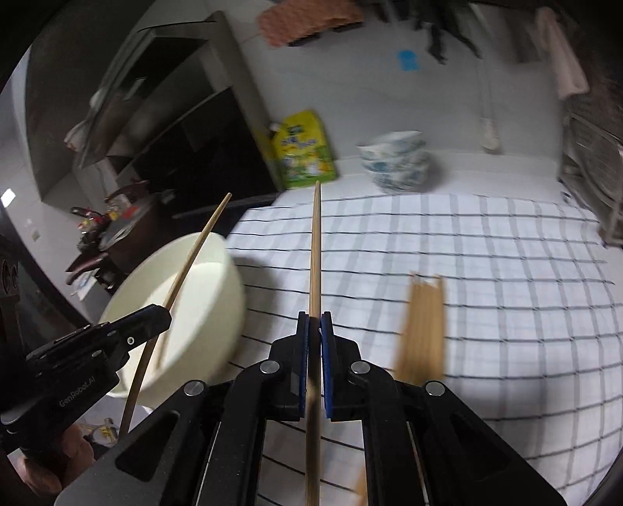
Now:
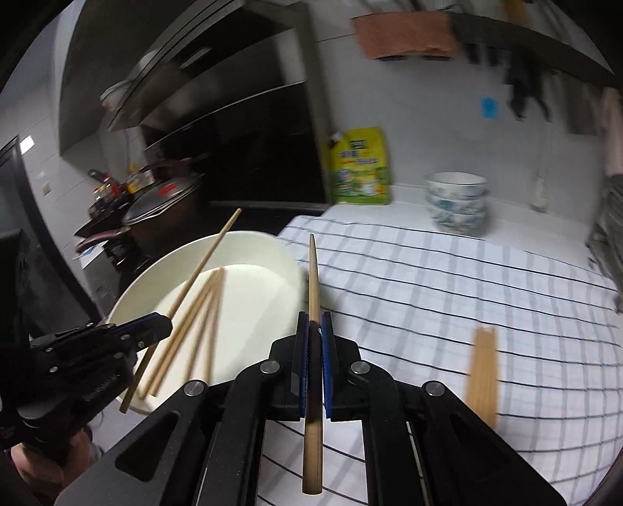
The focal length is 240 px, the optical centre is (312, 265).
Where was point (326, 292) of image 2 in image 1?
[268, 273]
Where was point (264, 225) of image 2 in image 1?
[225, 225]
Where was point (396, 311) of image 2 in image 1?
[331, 280]
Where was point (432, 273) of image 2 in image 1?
[372, 236]
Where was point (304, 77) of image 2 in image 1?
[230, 81]
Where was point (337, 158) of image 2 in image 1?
[279, 147]
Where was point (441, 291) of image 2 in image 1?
[381, 252]
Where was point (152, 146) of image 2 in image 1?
[122, 173]
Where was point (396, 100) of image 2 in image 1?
[320, 78]
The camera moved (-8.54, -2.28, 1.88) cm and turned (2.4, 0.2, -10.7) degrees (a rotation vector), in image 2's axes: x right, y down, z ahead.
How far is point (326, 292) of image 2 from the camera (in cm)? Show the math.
In image 1: (268, 273)
Lens distortion: small
With the camera's turn undone = (268, 273) rotated by (-2.4, -0.2, 10.7) degrees = (265, 275)
Shift in x = 265 − 326 = -61 px
Pixels from centre = 265 − 312 = -47 px
Depth = (focal length × move right − pixels from centre × move ahead) / shift = (240 × (-8.54) − (-47) × 1.88) / (-61) = (-2049.6 − (-88.36)) / (-61) = -1961.24 / (-61) = 32.2 cm
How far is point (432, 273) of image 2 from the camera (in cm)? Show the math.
In image 1: (372, 236)
Lens distortion: too large to triangulate
Estimated depth ≈ 31.7 cm
